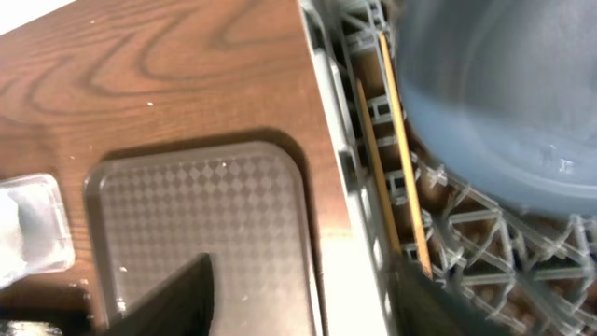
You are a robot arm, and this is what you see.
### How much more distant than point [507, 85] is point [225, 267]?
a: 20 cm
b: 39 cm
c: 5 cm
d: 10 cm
a: 20 cm

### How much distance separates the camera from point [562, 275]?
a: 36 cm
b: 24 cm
b: 24 cm

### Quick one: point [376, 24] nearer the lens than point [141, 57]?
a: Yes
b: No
a: Yes

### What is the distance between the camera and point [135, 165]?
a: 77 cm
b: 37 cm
b: 37 cm

